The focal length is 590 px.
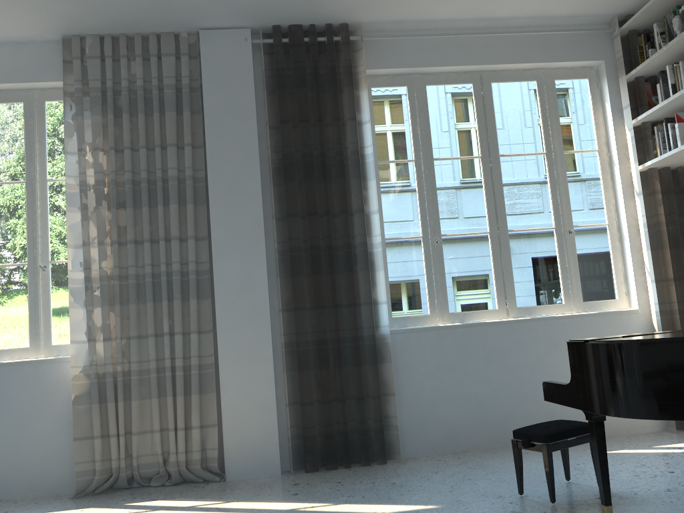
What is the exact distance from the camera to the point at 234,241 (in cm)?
419

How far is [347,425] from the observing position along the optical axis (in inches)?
162

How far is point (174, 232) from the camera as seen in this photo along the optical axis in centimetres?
417

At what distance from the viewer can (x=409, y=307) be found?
14.7ft

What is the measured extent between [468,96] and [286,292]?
214 centimetres

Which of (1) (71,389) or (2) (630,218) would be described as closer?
(1) (71,389)

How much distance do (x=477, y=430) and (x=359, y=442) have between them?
0.88 m

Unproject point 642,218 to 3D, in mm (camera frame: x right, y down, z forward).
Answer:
(2289, -345, 4515)

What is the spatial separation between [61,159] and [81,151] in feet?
0.97

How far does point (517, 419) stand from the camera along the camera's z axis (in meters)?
4.35

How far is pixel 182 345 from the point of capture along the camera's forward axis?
4080 millimetres

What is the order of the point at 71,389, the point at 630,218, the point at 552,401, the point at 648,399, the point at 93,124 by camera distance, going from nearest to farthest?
the point at 648,399 → the point at 552,401 → the point at 71,389 → the point at 93,124 → the point at 630,218

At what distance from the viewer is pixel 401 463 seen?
160 inches

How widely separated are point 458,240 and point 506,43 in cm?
162

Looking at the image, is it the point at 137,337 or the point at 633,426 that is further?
the point at 633,426

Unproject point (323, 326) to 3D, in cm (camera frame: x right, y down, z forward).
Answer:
(-13, 44, 417)

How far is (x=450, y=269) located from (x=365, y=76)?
5.27 feet

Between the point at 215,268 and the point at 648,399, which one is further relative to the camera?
the point at 215,268

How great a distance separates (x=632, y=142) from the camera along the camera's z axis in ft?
15.0

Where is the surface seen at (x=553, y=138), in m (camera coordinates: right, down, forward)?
(1.69, -1.00, 4.73)

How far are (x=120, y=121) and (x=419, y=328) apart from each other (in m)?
2.65

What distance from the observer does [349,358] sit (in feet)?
14.0

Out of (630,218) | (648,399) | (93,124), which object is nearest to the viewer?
(648,399)
